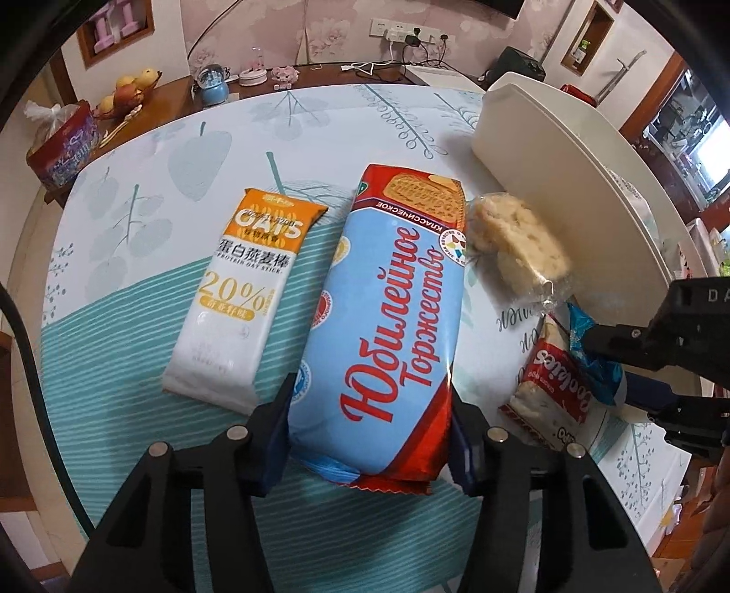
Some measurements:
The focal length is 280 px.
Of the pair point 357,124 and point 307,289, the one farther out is point 357,124.
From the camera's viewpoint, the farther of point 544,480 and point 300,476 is point 300,476.
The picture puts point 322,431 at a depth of 82 mm.
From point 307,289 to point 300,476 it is 94 mm.
